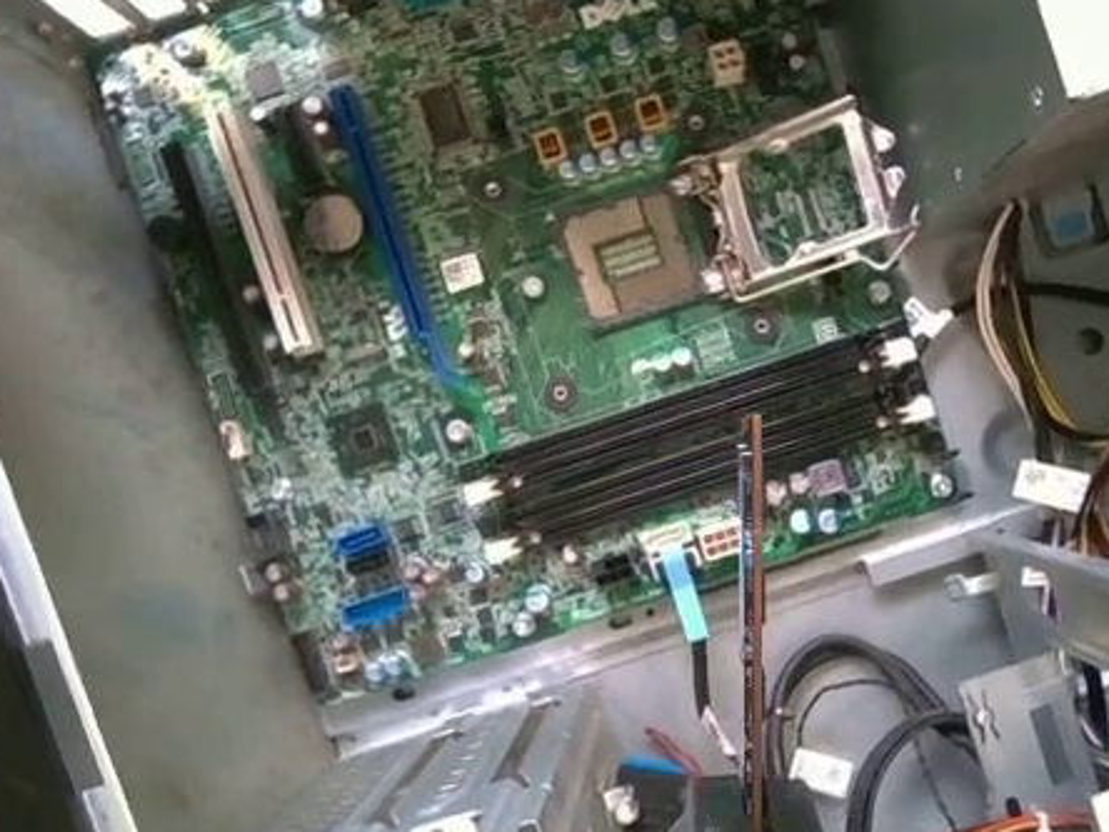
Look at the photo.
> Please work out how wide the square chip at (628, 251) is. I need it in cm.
4.0
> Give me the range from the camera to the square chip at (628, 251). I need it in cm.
34.8
